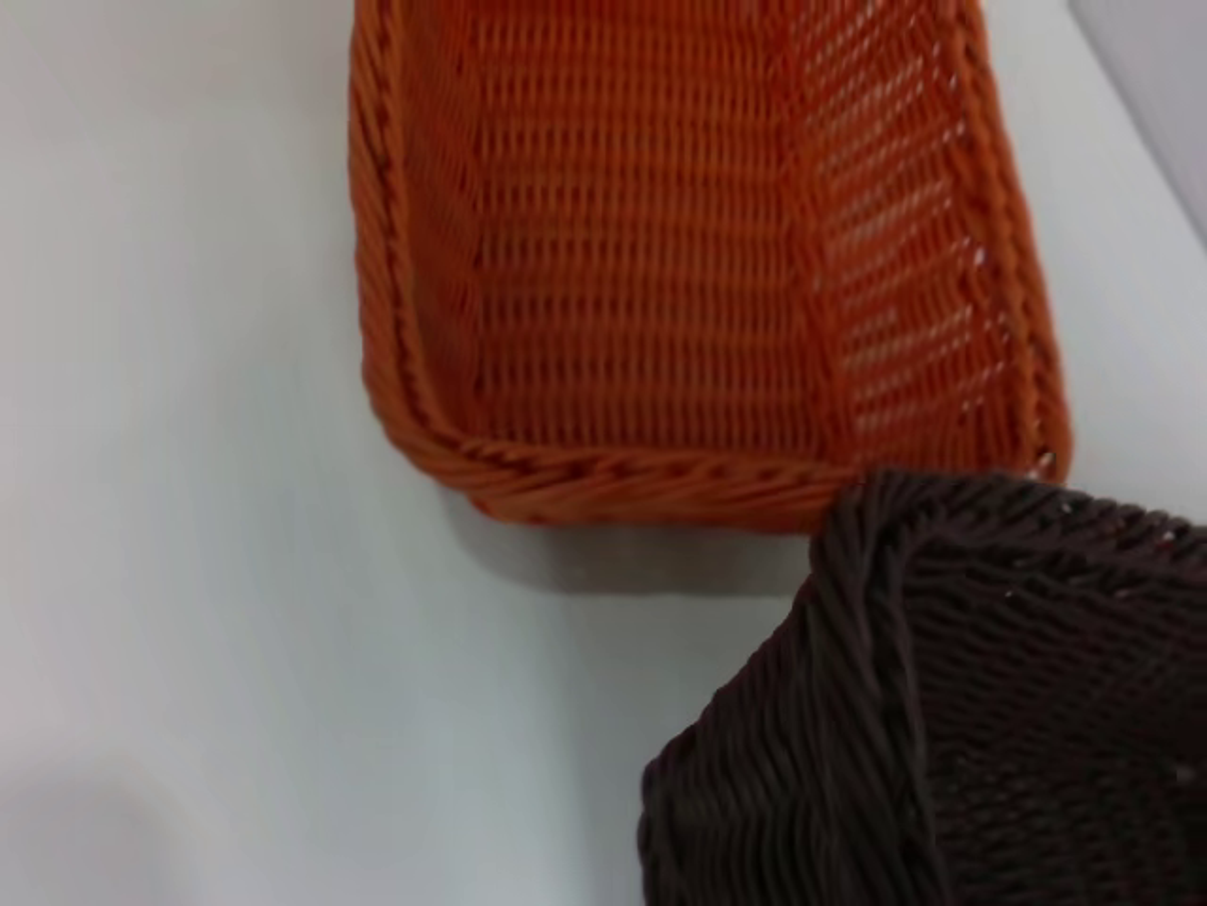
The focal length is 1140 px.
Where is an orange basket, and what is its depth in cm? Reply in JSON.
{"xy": [698, 265], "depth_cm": 41.4}
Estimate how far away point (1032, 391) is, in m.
0.338
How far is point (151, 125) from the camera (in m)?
0.386
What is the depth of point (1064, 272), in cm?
48.0
